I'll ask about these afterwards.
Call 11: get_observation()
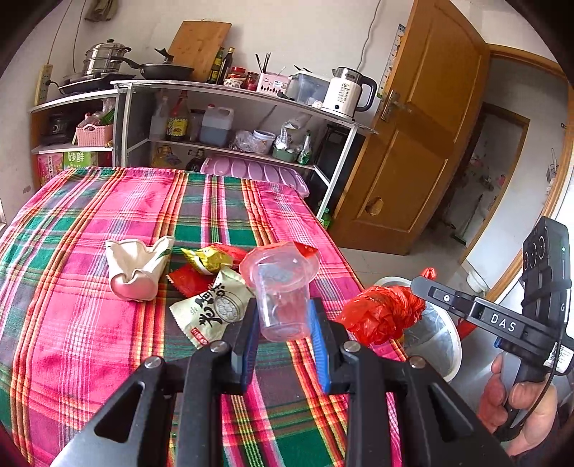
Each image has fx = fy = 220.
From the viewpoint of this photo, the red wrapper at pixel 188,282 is 207 mm away.
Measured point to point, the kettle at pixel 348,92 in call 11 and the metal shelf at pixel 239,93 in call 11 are 448 mm apart.
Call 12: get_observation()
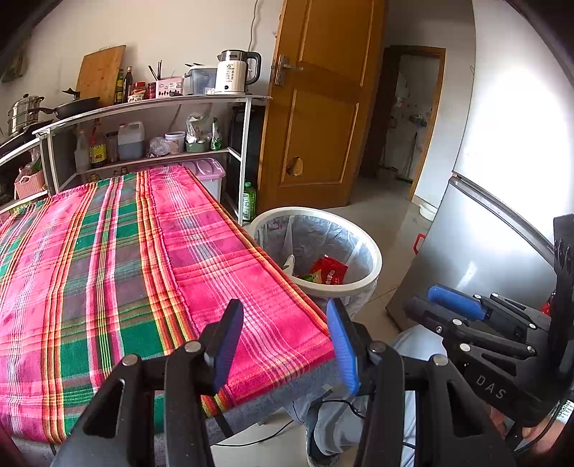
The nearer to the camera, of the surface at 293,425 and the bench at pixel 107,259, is the bench at pixel 107,259.
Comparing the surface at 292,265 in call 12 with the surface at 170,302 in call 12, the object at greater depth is the surface at 292,265 in call 12.
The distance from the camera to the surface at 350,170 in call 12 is 1515 mm.
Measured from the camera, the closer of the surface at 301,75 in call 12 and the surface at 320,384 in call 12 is the surface at 320,384 in call 12.
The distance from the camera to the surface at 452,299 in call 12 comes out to 142 mm.
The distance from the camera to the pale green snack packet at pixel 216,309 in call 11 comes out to 177 mm.
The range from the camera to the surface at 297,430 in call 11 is 128 mm.
